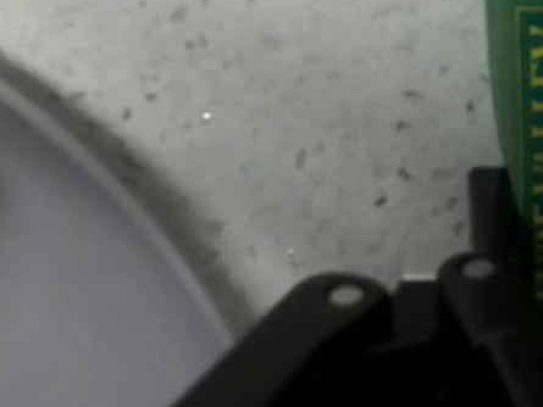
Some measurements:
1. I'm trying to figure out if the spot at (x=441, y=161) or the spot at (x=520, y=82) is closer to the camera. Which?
The spot at (x=520, y=82)
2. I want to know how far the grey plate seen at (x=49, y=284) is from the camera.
0.183 m
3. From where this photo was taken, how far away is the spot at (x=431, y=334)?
0.122 m
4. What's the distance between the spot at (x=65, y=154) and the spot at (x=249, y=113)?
0.033 m
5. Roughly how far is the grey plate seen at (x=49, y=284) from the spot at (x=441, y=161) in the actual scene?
0.078 m
